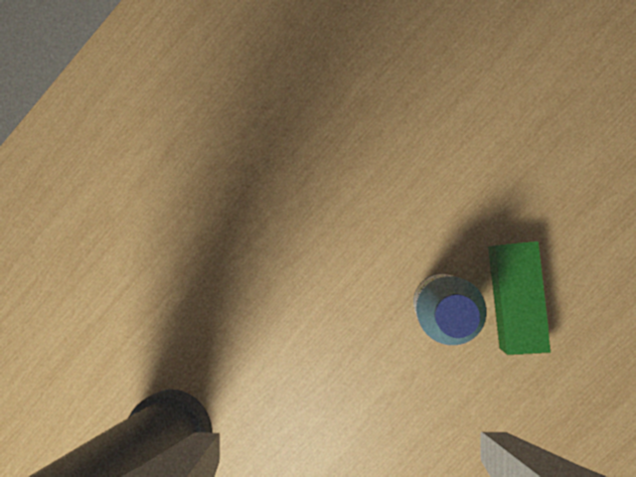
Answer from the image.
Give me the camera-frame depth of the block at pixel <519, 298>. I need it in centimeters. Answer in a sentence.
The distance from the camera to the block at pixel <519, 298> comes out to 42.4 cm.

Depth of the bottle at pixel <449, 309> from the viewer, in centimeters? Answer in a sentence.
Relative to the camera, the bottle at pixel <449, 309> sits at a depth of 34.0 cm.

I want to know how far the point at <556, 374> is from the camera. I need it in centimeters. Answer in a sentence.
The point at <556, 374> lies at roughly 44.9 cm from the camera.

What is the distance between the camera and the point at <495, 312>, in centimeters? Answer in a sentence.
From where the picture was taken, the point at <495, 312> is about 45.9 cm away.

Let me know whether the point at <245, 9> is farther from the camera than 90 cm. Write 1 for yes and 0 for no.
0

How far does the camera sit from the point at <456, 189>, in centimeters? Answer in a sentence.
From the viewpoint of this photo, the point at <456, 189> is 47.2 cm away.

